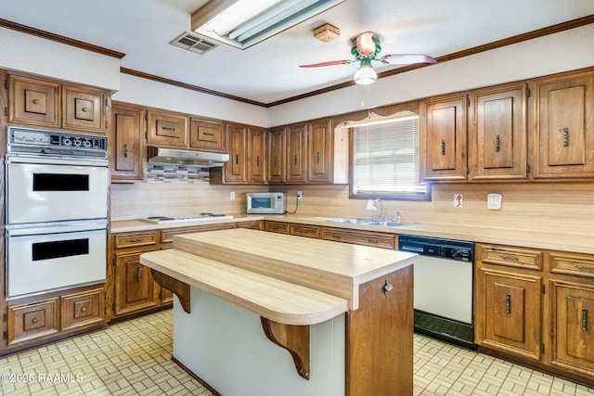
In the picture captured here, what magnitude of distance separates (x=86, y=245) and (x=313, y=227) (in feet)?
7.40

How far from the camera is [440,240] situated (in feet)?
9.00

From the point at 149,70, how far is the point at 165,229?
5.61 ft

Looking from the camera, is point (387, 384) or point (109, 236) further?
point (109, 236)

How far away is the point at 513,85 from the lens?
2.70 m

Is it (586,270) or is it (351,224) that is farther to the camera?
(351,224)

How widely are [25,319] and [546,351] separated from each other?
12.9ft

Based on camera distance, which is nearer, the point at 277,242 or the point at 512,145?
the point at 277,242

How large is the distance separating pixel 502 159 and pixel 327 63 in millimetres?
1687

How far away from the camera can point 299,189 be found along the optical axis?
4.89 m

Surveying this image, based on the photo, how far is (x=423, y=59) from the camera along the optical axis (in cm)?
241

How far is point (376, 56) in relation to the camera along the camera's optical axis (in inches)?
116

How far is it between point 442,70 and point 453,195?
1.22 meters

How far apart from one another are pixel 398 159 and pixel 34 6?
3498 millimetres

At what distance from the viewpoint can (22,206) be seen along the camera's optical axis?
2564mm

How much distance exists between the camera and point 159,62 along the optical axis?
3250mm

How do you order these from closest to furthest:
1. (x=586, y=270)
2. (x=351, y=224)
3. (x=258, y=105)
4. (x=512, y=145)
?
(x=586, y=270)
(x=512, y=145)
(x=351, y=224)
(x=258, y=105)

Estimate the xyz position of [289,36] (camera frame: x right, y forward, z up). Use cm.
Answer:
(-6, 266, 132)

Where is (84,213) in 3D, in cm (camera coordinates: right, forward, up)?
(-187, 288, -14)

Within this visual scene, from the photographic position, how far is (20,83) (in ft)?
8.46

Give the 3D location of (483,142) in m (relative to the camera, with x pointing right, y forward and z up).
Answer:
(1.64, 2.86, 0.49)

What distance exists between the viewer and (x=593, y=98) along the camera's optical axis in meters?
2.36

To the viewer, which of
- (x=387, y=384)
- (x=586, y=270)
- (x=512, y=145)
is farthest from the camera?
(x=512, y=145)
